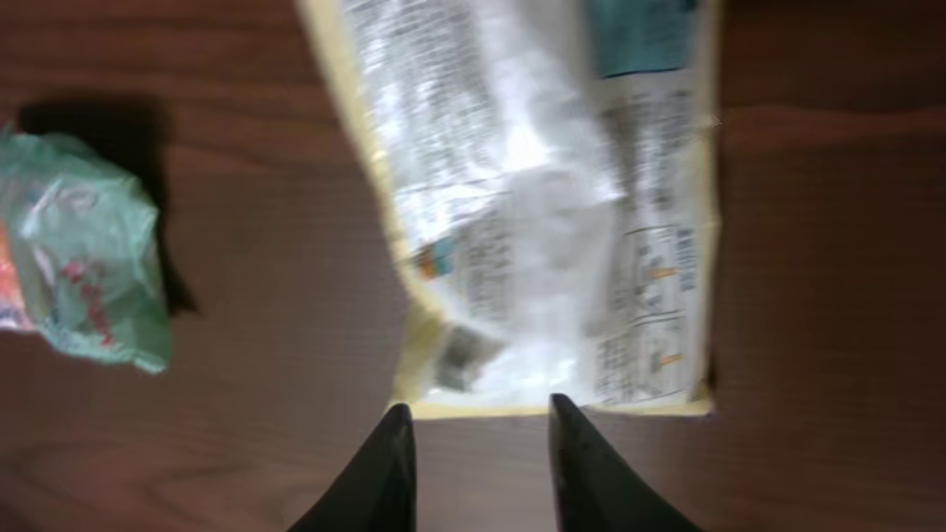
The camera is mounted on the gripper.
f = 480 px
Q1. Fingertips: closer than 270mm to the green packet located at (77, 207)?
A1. Yes.

